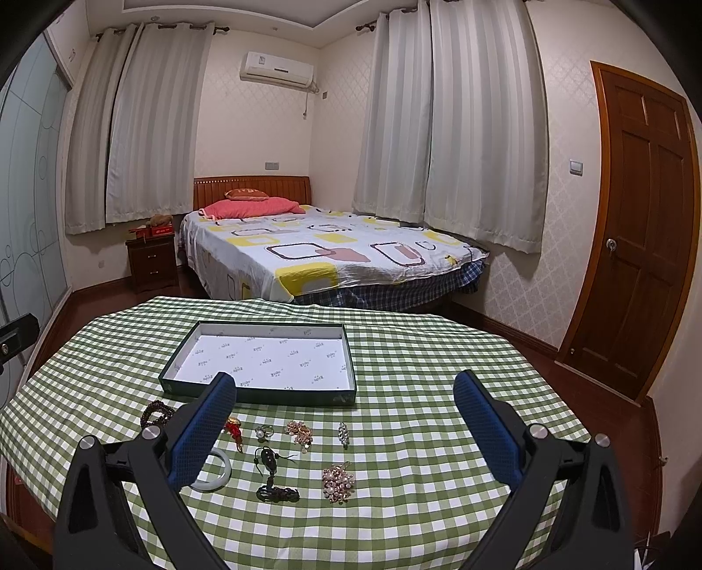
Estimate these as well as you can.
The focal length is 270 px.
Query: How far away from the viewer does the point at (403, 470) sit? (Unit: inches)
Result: 11.4
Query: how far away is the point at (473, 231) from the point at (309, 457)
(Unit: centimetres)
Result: 167.9
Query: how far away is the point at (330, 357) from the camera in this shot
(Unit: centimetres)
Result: 52.3
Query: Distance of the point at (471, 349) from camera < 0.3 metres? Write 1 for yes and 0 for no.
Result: 0
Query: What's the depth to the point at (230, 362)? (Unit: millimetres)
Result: 478
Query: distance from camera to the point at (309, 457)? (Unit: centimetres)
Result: 30.9
